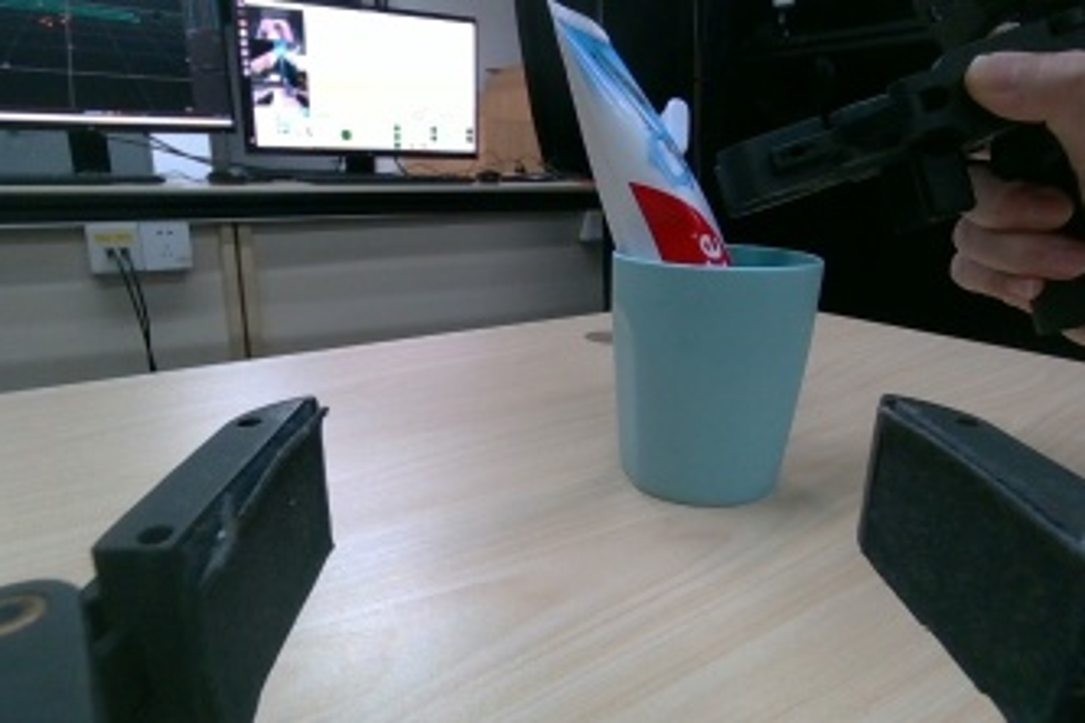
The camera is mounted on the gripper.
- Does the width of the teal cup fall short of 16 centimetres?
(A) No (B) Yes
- (B) Yes
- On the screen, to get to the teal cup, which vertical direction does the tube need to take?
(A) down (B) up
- (A) down
